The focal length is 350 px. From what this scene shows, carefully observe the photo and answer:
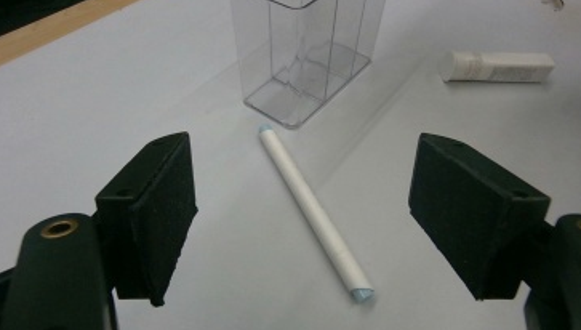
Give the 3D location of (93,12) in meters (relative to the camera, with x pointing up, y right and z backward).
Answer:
(0.197, -0.254, -0.441)

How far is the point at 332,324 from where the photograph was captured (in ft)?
0.626

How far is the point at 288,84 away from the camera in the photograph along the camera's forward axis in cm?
25.5

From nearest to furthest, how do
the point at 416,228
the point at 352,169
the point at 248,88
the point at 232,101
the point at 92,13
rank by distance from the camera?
the point at 416,228 → the point at 352,169 → the point at 248,88 → the point at 232,101 → the point at 92,13

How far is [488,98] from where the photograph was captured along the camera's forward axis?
310 mm

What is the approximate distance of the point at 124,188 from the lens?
7.3 cm

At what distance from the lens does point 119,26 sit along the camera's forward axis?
1.262 feet

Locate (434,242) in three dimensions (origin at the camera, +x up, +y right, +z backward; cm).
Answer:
(-2.2, 4.1, -10.0)

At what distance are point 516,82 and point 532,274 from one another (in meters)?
0.310

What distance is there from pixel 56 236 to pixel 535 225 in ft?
0.327

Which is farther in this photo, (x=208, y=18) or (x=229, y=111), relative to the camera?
(x=208, y=18)

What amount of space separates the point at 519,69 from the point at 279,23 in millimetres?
226

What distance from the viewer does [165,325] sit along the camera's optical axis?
0.189 metres

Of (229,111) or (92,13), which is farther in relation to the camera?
(92,13)

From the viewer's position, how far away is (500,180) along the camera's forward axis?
0.080m

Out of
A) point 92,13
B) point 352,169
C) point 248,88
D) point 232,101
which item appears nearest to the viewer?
point 352,169

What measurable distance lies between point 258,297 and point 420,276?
97 millimetres

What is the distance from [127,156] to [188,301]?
0.130 m

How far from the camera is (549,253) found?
0.234 feet

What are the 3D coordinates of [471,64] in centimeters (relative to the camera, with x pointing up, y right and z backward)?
(8.6, 15.6, -30.6)

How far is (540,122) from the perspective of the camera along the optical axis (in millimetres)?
292

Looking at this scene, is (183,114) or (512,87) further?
(512,87)

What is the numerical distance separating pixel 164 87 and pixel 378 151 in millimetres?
200
